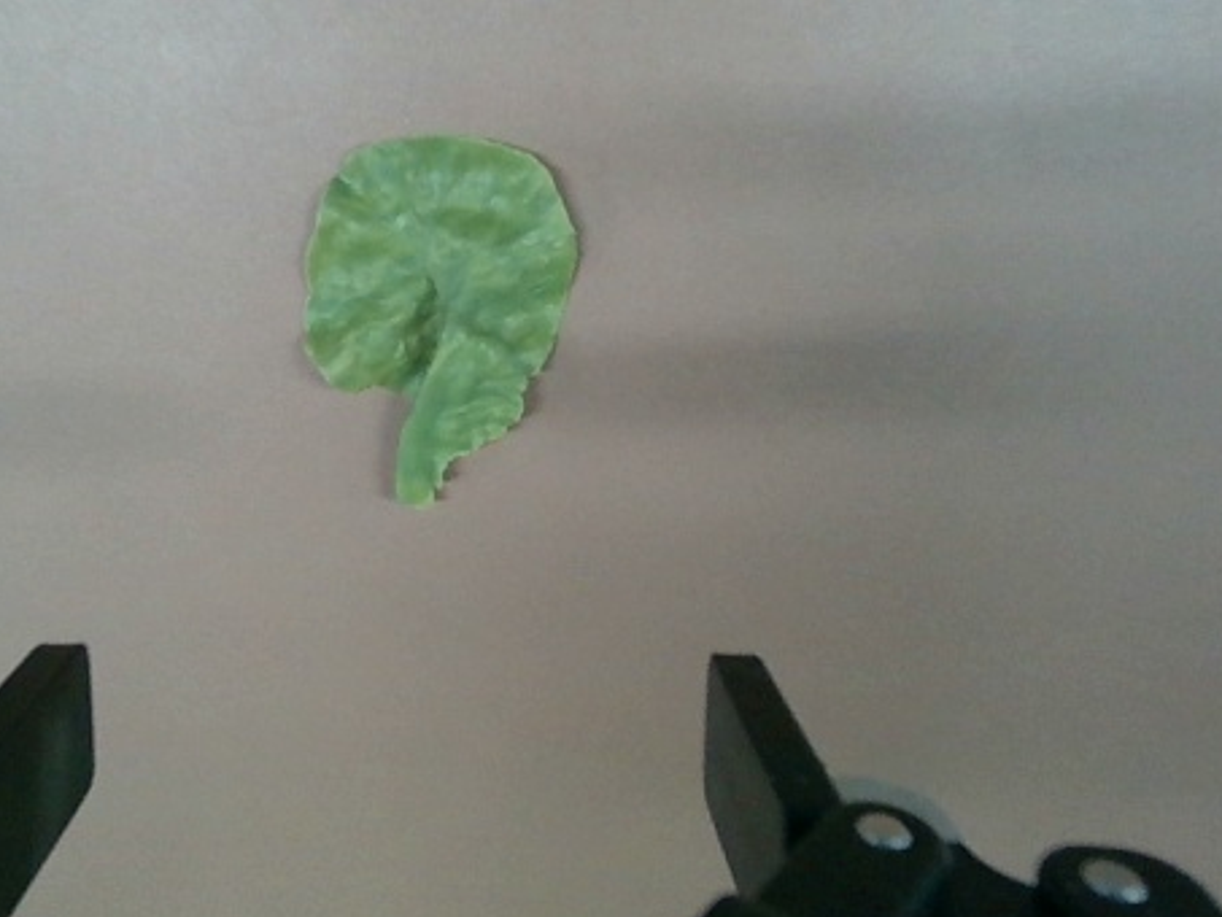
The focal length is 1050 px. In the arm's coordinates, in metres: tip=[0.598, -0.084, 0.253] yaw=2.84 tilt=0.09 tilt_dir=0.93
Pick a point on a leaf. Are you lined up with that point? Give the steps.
Leaf: pixel (443, 246)
Going straight down, the gripper lands at: (460, 359)
Offset right in the picture ≈ -0.006 m
Offset up in the picture ≈ 0.043 m
Picture right, in the arm's axes = (cos(yaw), sin(yaw)) = (cos(2.84), sin(2.84)) = (-0.955, 0.297)
Picture up, in the arm's axes = (-sin(yaw), cos(yaw)) = (-0.297, -0.955)
Move = offset right × picture right + offset up × picture up = -0.006 × (-0.955, 0.297) + 0.043 × (-0.297, -0.955) = (-0.007, -0.043) m
New position = tip + move = (0.598, -0.084) + (-0.007, -0.043) = (0.591, -0.127) m
Distance to move = √((-0.007)² + (-0.043)²) = 0.044 m
Lined up (within 0.02 m)? 0.044 ≥ 0.02, so no
